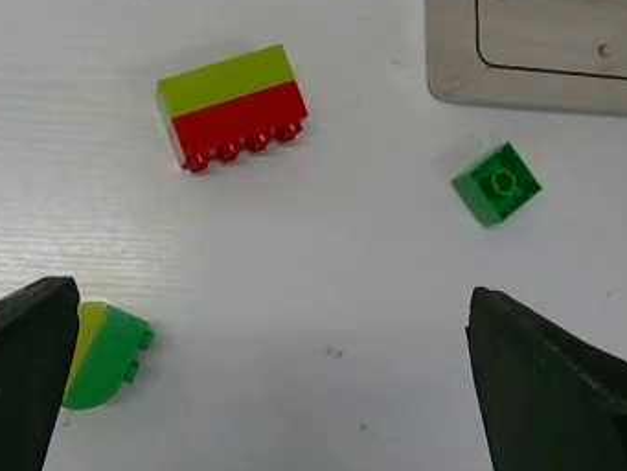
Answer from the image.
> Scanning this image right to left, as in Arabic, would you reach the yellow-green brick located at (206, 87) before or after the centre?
After
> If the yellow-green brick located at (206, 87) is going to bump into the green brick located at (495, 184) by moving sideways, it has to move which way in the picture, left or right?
Right
